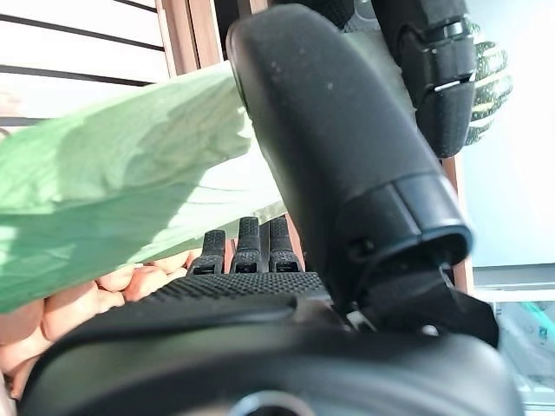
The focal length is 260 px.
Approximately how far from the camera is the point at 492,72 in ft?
1.298

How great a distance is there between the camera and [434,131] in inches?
5.38

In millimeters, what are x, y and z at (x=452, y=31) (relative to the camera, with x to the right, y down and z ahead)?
(82, -80, 121)

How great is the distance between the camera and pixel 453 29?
0.121m

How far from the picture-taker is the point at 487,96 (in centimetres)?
40.2

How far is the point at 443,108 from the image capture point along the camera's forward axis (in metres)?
0.129

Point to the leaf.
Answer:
(104, 199)

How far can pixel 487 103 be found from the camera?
15.96 inches

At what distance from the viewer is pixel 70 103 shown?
0.392 metres

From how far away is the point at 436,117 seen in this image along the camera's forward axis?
0.132 m

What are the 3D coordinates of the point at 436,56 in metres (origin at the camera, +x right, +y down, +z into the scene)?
(0.075, -0.068, 0.122)
